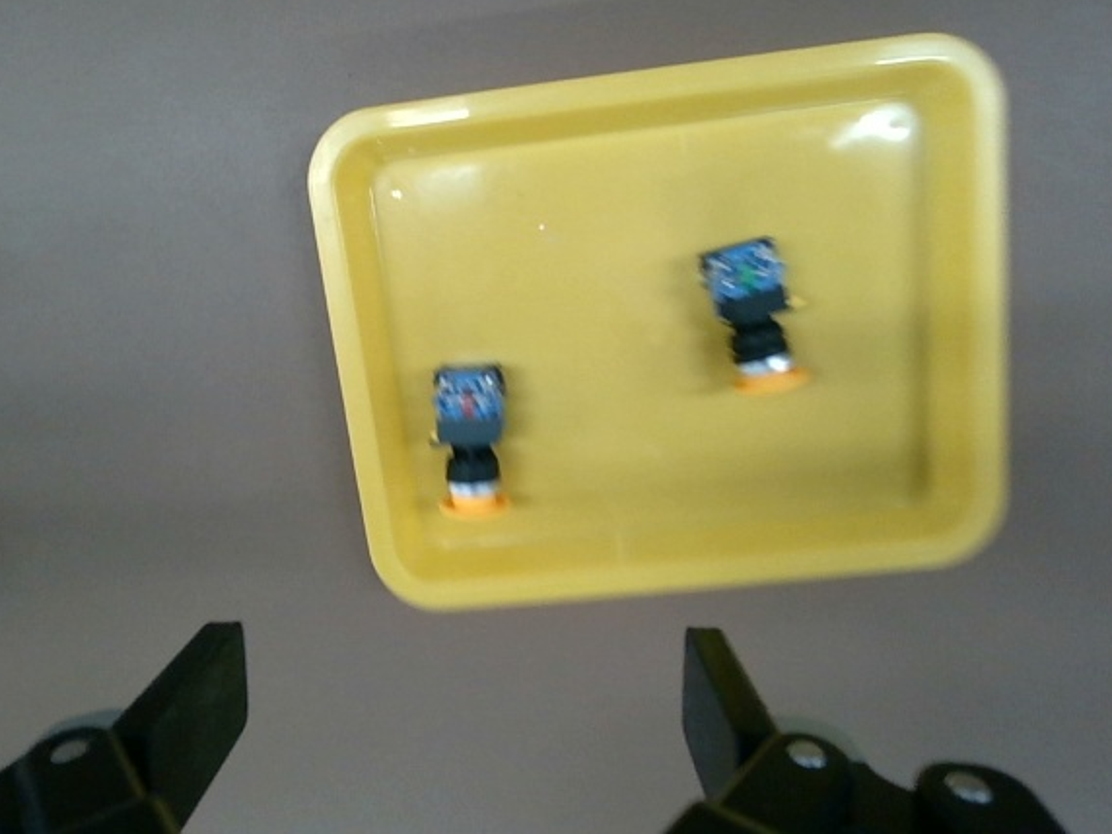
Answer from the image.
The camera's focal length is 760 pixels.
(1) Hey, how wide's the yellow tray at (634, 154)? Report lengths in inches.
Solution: 13.2 in
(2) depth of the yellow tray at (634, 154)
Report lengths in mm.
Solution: 388 mm
